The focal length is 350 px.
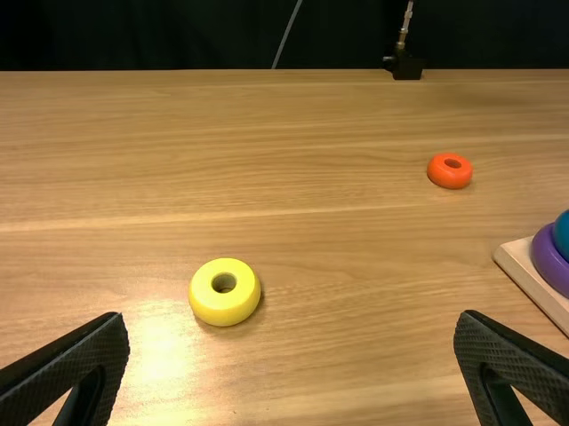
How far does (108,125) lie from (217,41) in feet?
0.760

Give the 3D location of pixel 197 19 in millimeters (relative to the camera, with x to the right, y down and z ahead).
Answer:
(-135, -289, 520)

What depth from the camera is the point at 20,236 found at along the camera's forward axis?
280 millimetres

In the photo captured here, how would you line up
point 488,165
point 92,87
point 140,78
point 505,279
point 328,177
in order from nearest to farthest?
point 505,279, point 328,177, point 488,165, point 92,87, point 140,78

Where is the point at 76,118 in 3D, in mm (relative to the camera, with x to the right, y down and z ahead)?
(-262, -115, 427)

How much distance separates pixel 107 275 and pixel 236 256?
0.095m

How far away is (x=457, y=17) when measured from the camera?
0.575 metres

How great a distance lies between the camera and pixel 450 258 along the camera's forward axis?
281 millimetres

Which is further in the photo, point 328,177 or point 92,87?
point 92,87

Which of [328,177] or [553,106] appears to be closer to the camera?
[328,177]

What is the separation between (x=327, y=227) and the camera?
0.994ft

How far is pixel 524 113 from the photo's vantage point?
49.3cm

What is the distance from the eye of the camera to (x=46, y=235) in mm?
282

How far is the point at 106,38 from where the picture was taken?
1.708ft

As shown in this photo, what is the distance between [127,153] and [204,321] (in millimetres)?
230

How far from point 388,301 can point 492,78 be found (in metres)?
0.530

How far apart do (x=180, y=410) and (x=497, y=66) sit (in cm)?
73.9

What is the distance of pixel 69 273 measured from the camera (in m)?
0.255

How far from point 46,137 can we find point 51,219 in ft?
0.500

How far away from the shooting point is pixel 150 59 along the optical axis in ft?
1.792

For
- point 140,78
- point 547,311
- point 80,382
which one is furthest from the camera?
point 140,78

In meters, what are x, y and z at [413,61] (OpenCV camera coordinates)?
(0.201, -0.239, 0.551)

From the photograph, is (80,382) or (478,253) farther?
(478,253)
